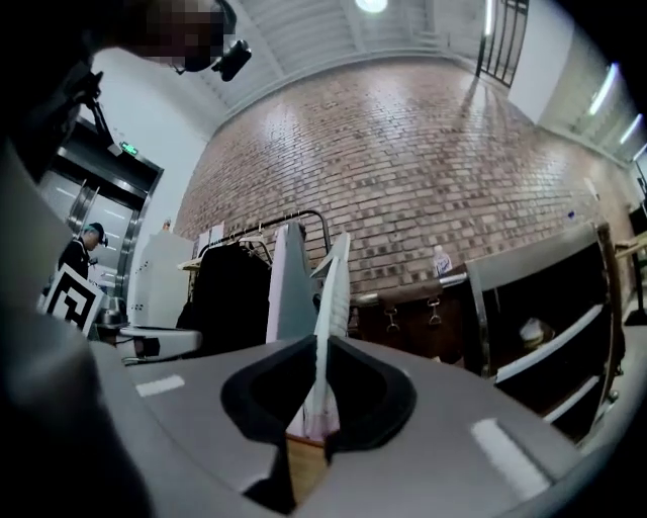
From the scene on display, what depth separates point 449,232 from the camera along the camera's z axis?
71.2cm

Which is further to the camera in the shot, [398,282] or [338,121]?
[338,121]

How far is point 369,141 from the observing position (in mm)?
1045

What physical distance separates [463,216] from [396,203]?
0.417 m

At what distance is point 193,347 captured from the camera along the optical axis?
0.129 metres

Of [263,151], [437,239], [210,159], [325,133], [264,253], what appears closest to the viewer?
[437,239]

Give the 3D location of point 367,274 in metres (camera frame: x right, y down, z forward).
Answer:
(0.228, 0.089, 0.802)

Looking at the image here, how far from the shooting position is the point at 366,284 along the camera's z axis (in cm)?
79.0

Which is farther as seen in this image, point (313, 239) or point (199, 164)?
point (199, 164)

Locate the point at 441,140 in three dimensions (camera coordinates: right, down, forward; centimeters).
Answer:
(92.7, -94.1, 85.8)

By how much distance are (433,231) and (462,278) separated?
1.883ft

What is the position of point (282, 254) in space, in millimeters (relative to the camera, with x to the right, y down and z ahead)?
(-134, -12, 474)

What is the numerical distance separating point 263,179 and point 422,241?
139.8 centimetres

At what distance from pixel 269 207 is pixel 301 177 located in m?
0.358

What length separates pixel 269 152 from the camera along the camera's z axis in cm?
141.5

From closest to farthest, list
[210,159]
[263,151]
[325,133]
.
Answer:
[325,133] < [263,151] < [210,159]

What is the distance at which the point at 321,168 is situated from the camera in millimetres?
1104

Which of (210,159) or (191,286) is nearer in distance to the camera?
(191,286)

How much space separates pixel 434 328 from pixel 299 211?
0.737m

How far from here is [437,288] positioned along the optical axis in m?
0.302

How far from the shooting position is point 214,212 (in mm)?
1436

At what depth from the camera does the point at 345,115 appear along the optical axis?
1.239 metres

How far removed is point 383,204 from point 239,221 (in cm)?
118.7
